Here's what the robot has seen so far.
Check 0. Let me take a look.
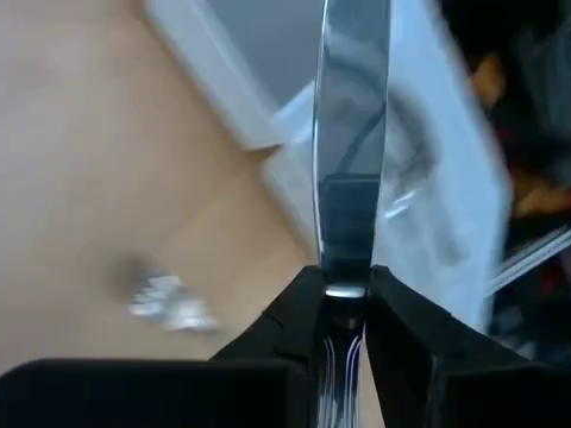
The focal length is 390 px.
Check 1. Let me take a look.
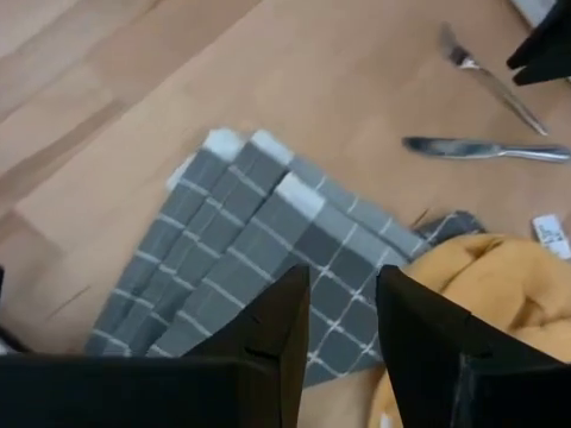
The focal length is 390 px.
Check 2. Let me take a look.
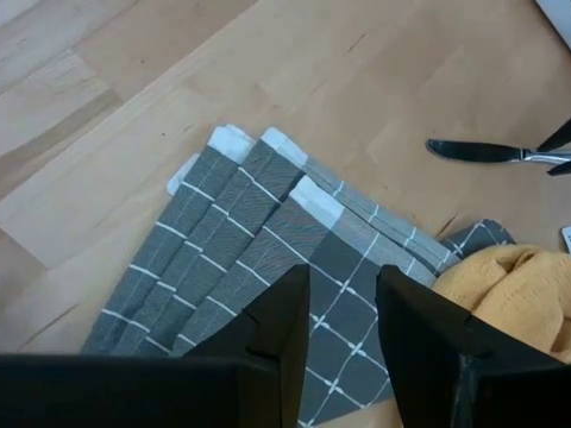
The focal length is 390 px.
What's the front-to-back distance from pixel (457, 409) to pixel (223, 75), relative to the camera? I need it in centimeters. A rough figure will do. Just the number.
23
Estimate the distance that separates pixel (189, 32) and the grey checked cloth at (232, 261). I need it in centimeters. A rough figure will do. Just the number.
17
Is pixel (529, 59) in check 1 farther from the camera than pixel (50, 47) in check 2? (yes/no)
yes
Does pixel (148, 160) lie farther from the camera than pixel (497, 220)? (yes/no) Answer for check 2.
no
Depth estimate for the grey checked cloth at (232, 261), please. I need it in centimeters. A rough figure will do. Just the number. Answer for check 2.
27
